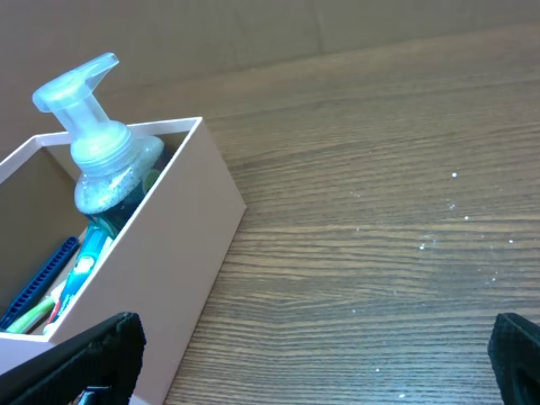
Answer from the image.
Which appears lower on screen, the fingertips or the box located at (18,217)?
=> The fingertips
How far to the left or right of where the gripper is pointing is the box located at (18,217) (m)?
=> 0.265 metres to the left
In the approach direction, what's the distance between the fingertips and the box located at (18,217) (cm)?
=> Roughly 21.5 centimetres
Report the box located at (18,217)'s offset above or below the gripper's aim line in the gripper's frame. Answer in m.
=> 0.077 metres down
